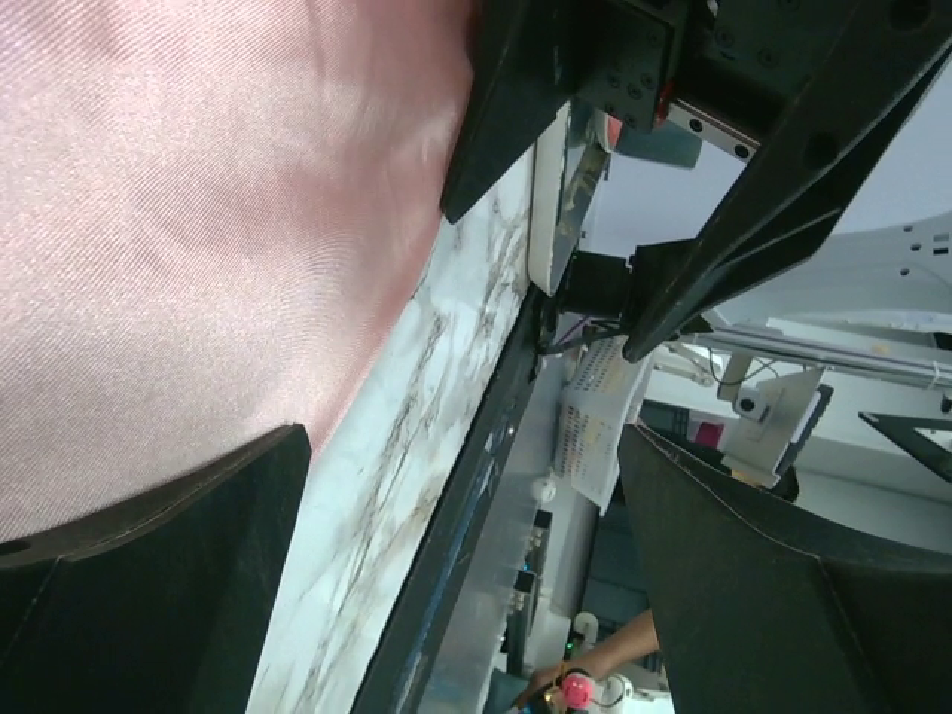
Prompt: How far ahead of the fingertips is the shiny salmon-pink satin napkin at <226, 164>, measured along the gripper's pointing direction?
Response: Roughly 1.8 centimeters.

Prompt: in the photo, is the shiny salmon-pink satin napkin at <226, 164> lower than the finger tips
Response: No.

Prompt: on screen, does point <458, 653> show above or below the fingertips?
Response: Point <458, 653> appears below the fingertips in the camera image.

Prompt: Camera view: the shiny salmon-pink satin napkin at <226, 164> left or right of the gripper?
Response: Left, judging by the image.

